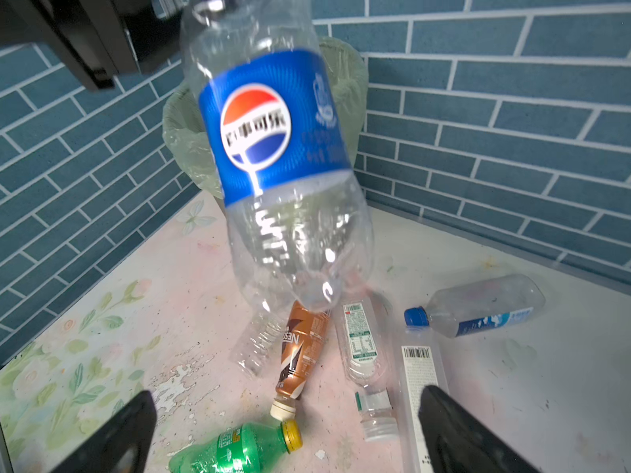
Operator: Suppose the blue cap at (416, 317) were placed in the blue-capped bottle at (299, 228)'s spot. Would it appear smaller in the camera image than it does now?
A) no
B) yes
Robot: A) no
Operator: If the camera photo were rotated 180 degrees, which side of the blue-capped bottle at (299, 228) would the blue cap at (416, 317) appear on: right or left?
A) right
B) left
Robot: B) left
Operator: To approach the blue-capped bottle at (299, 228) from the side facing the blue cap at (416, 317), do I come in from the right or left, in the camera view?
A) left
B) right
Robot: B) right
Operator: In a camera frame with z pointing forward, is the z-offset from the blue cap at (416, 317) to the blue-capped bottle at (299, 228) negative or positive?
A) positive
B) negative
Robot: B) negative
